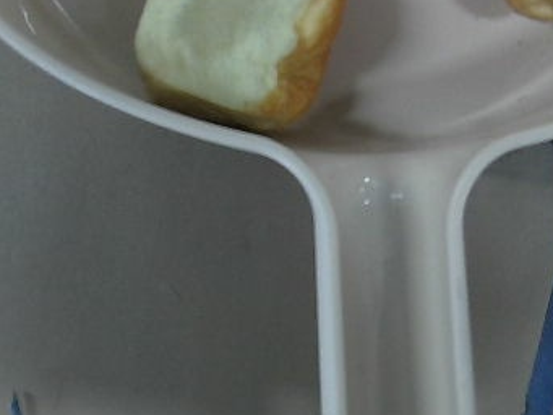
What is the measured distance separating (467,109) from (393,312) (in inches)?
3.45

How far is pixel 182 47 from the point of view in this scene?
0.646ft

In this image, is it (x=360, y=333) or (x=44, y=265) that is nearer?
(x=360, y=333)

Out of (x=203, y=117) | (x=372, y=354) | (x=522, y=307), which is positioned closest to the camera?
(x=372, y=354)

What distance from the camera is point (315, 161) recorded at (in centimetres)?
15.6

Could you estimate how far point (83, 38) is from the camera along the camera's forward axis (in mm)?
212

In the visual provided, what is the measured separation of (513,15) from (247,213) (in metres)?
0.099

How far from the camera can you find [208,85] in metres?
0.196

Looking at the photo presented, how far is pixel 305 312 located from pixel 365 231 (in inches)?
3.60

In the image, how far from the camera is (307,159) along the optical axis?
0.513ft

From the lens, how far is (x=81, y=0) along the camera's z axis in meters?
0.212

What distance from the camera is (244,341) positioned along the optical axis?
0.793 feet

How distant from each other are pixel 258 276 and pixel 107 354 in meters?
0.055

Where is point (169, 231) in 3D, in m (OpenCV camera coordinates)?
(-0.034, 0.008, 0.243)

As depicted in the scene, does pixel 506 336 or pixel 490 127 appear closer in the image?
pixel 490 127

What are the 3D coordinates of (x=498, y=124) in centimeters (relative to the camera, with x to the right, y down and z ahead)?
(6.1, -2.3, 20.4)

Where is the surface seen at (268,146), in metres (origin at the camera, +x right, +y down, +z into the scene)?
(-0.002, -0.013, 0.160)

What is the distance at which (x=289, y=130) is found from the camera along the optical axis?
21.0 cm

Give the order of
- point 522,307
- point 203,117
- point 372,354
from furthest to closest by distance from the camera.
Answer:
point 522,307 > point 203,117 > point 372,354

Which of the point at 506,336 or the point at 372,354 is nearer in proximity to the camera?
the point at 372,354

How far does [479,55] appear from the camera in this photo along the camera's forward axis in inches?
8.59

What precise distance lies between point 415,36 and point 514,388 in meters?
0.116
